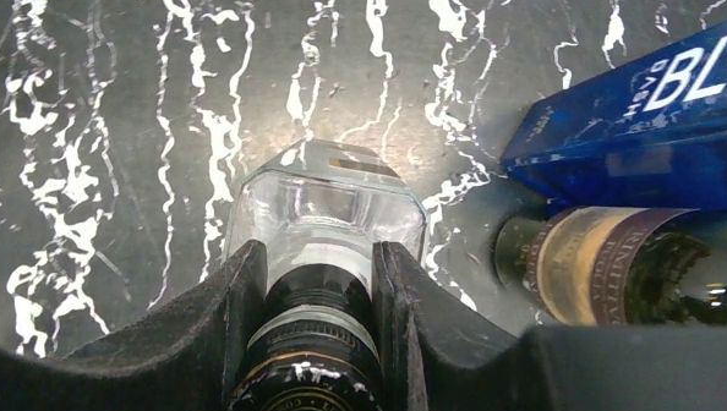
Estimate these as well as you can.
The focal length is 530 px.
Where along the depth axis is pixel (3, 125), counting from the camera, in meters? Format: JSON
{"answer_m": 0.358}
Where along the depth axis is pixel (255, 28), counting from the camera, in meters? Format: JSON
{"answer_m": 0.372}
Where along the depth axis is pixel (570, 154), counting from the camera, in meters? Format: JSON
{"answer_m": 0.284}
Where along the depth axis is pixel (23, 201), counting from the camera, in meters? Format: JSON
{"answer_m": 0.360}
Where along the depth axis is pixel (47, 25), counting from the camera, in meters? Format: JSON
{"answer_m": 0.359}
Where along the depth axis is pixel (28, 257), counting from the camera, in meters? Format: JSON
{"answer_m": 0.361}
